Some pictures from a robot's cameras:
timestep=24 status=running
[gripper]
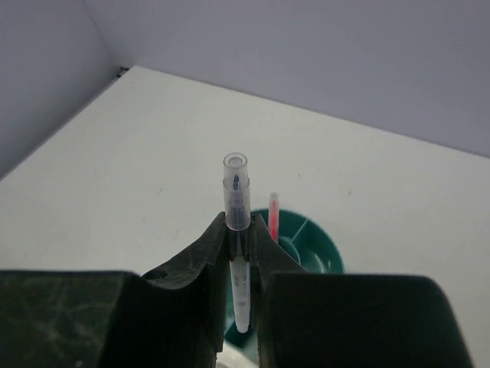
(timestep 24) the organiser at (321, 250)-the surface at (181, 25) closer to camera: organiser at (321, 250)
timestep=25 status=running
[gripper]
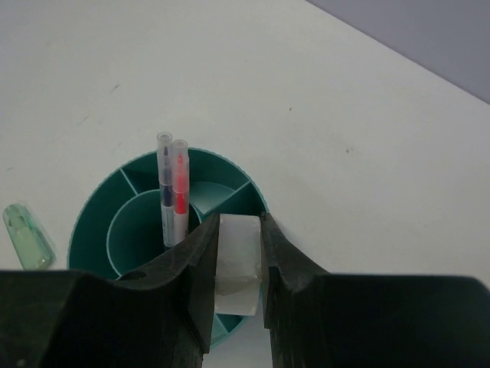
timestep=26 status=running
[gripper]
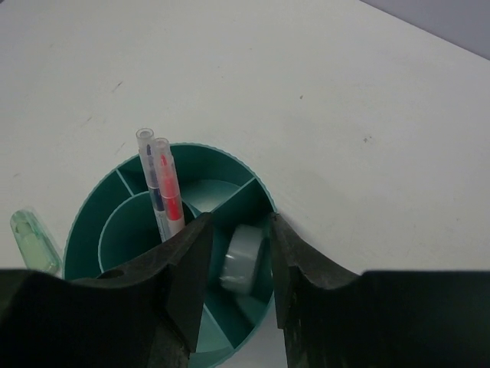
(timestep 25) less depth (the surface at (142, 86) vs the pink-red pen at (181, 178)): pink-red pen at (181, 178)
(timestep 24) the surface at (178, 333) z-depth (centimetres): 5.0
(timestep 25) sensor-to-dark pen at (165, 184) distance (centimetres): 17.9
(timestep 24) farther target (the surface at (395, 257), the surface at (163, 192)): surface at (163, 192)
